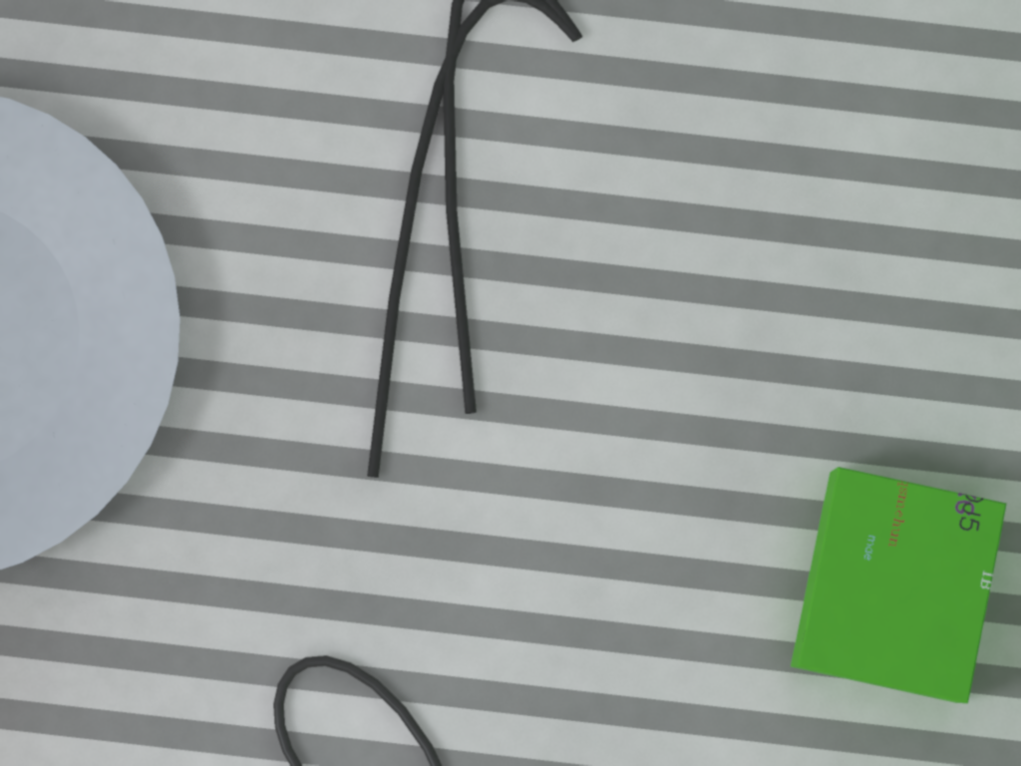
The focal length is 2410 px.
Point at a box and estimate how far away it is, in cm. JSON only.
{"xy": [898, 584], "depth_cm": 100.0}
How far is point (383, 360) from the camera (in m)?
1.036
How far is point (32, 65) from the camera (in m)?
1.057
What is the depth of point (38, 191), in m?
1.040
